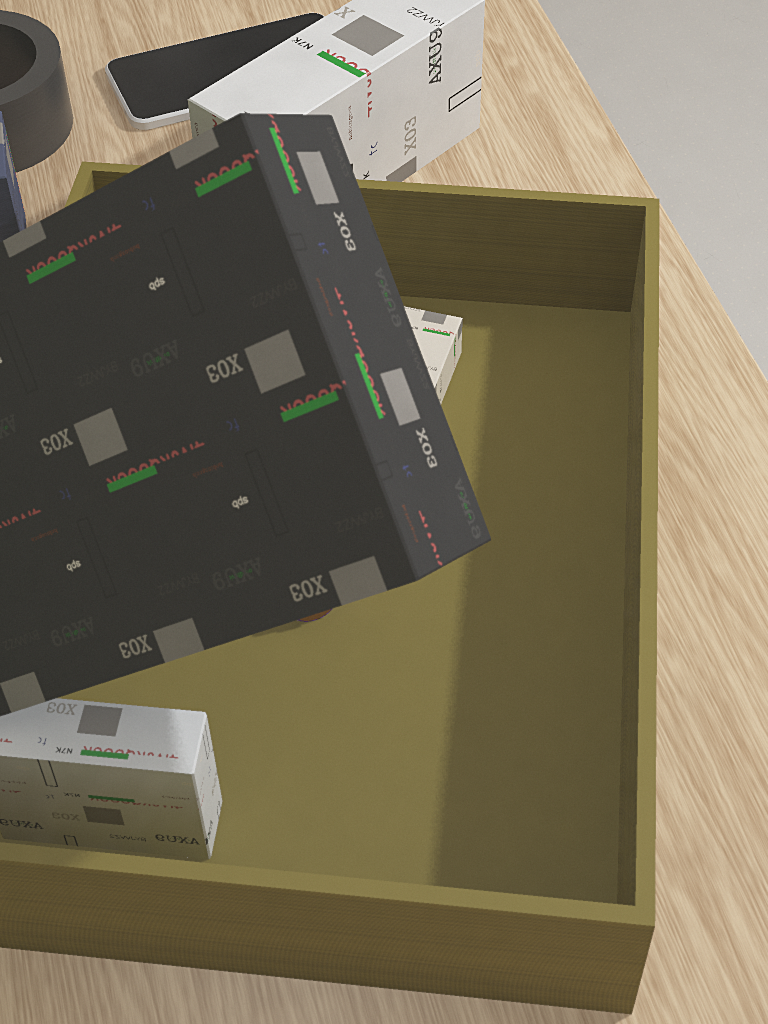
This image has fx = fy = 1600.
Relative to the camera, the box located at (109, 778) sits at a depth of 24.0 inches.
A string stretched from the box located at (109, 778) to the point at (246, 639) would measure 5.1 inches.
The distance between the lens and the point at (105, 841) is 25.6 inches.
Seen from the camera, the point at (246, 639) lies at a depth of 28.5 inches.
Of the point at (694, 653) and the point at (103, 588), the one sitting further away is the point at (694, 653).
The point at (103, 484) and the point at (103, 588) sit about 1.5 inches from each other.
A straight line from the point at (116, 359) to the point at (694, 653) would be 12.3 inches long.
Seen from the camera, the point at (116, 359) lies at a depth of 21.4 inches.
